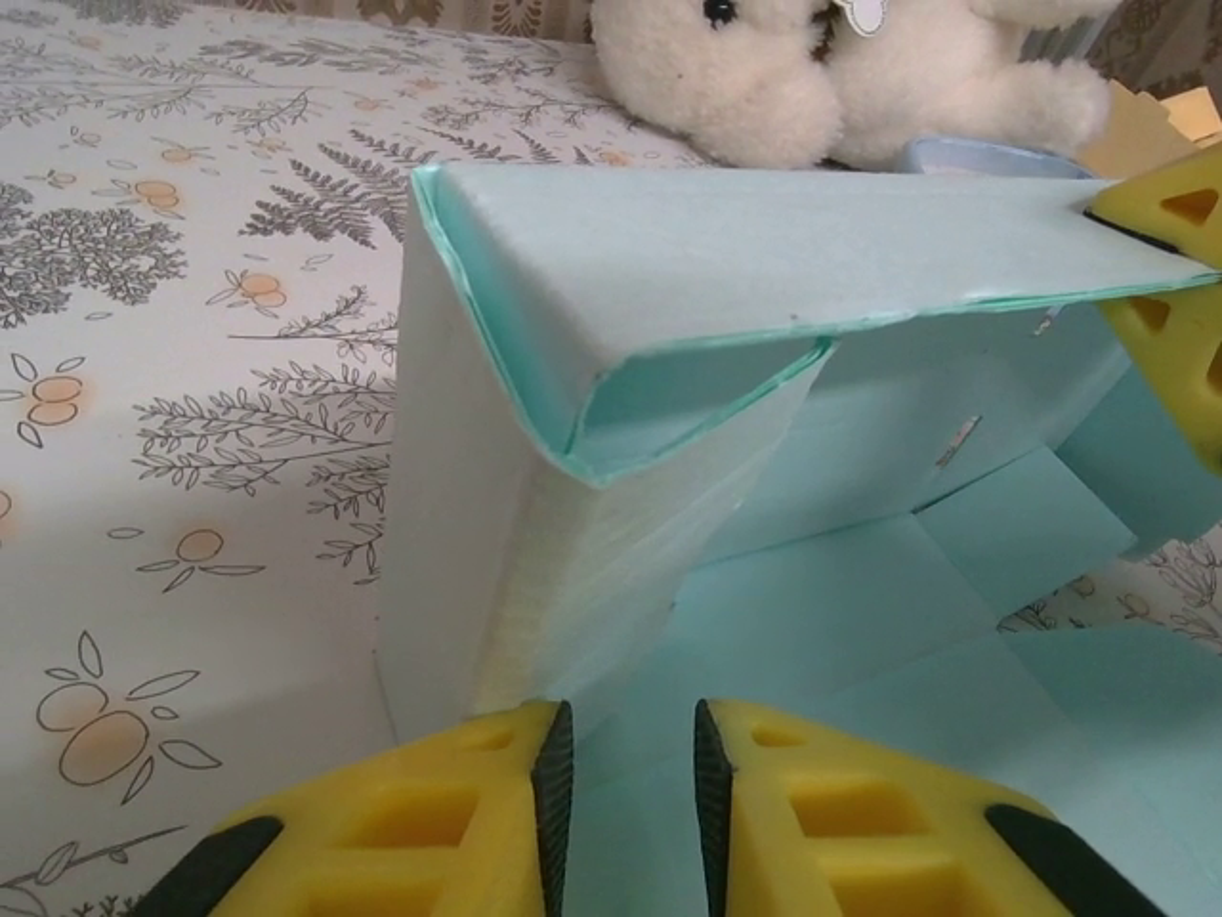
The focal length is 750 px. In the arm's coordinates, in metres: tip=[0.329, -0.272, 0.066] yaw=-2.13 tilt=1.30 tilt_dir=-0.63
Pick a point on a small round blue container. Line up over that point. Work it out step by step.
Small round blue container: pixel (930, 153)
Going straight down, the gripper lands at: (559, 871)
Gap right in the picture ≈ 0.147 m
Gap up in the picture ≈ 0.301 m
Picture right, in the arm's axes = (cos(yaw), sin(yaw)) = (cos(-2.13), sin(-2.13)) = (-0.531, -0.848)
Picture up, in the arm's axes = (-sin(yaw), cos(yaw)) = (0.848, -0.531)
Move = gap right × picture right + gap up × picture up = 0.147 × (-0.531, -0.848) + 0.301 × (0.848, -0.531) = (0.177, -0.284) m
Goal = tip + move = (0.329, -0.272) + (0.177, -0.284) = (0.506, -0.556) m
Length of the move = √(0.177² + (-0.284)²) = 0.335 m
Lined up before the move (within 0.02 m)? 0.335 ≥ 0.02, so no
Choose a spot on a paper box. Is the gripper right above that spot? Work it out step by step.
Paper box: pixel (774, 488)
Going straight down, the gripper lands at: (559, 871)
Gap right in the picture ≈ 0.039 m
Gap up in the picture ≈ 0.073 m
Picture right, in the arm's axes = (cos(yaw), sin(yaw)) = (cos(-2.13), sin(-2.13)) = (-0.531, -0.848)
Picture up, in the arm's axes = (-sin(yaw), cos(yaw)) = (0.848, -0.531)
Move = gap right × picture right + gap up × picture up = 0.039 × (-0.531, -0.848) + 0.073 × (0.848, -0.531) = (0.041, -0.072) m
Goal = tip + move = (0.329, -0.272) + (0.041, -0.072) = (0.370, -0.344) m
Length of the move = √(0.041² + (-0.072)²) = 0.083 m
Lined up (within 0.02 m)? 0.083 ≥ 0.02, so no
